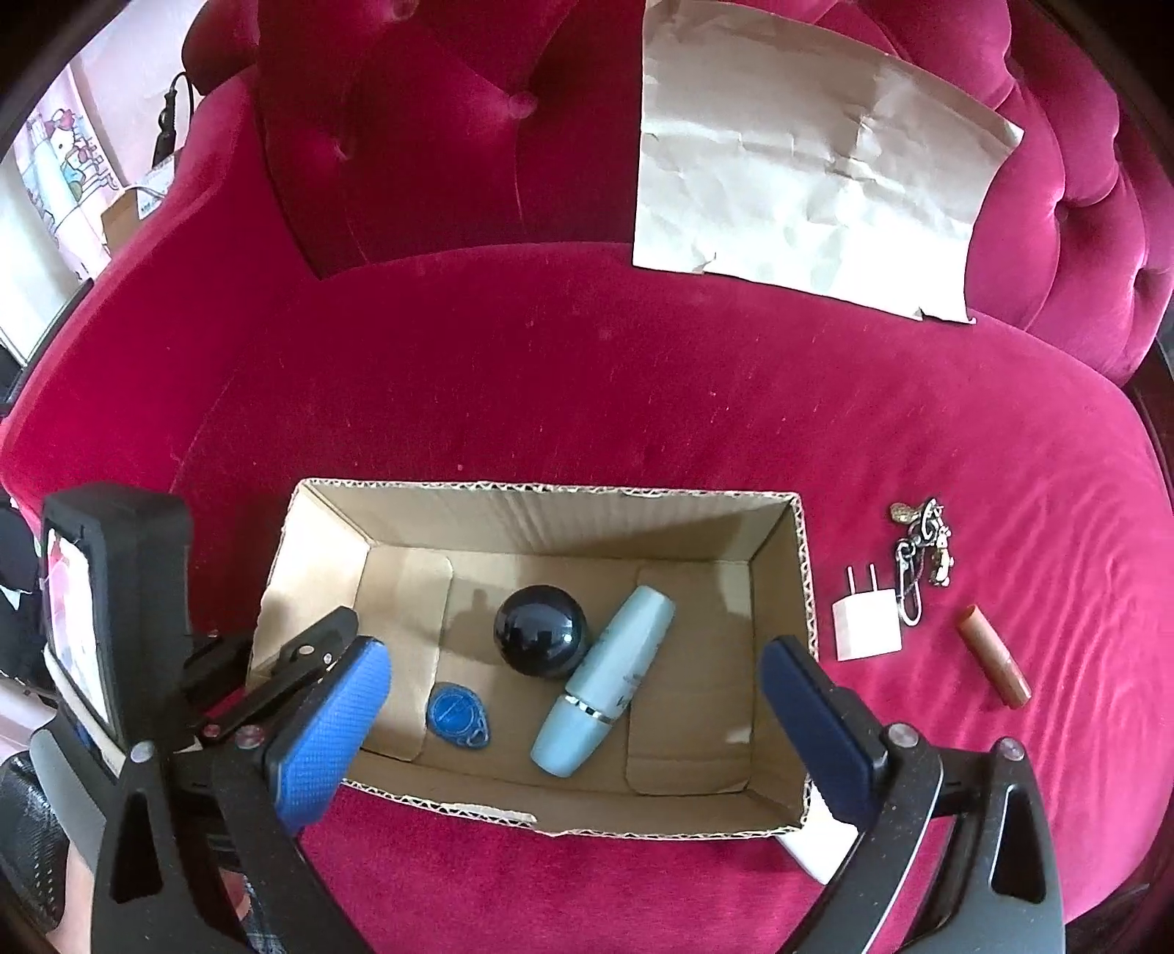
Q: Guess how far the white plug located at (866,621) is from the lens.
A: 16.5 centimeters
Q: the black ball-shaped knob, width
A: 3.6 centimeters
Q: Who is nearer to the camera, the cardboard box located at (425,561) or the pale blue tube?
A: The pale blue tube
